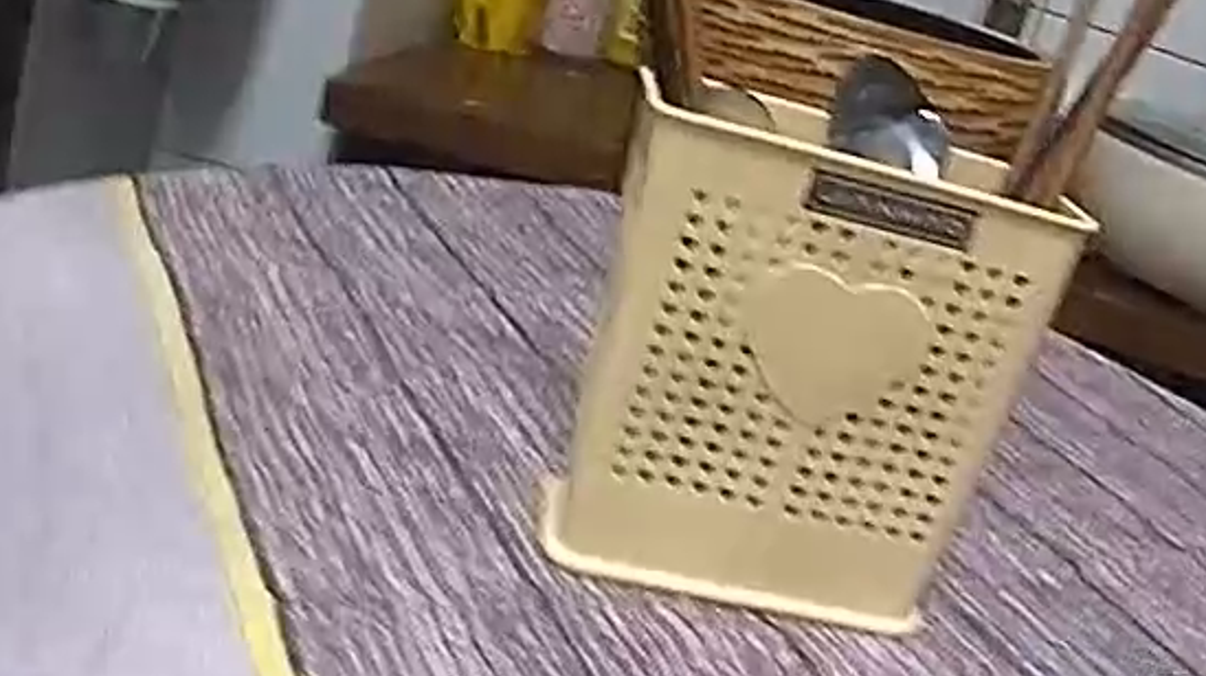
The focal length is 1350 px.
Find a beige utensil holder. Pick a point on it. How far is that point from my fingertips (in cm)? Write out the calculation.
Where the fingertips would meet: pixel (577, 674), depth: about 13.1 cm
Beige utensil holder: pixel (813, 350), depth: about 40.5 cm
Ahead = object depth - fingertip depth = 40.5 - 13.1 = 27.4 cm
Right of the fingertips: about 7.1 cm
Down from the fingertips: about -2.7 cm
Total distance = sqrt(ahead^2 + right^2 + down^2) = sqrt(27.4^2 + 7.1^2 + (-2.7)^2) = 28.4 cm
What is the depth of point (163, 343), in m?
0.503
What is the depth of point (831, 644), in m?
0.429
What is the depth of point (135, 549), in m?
0.377
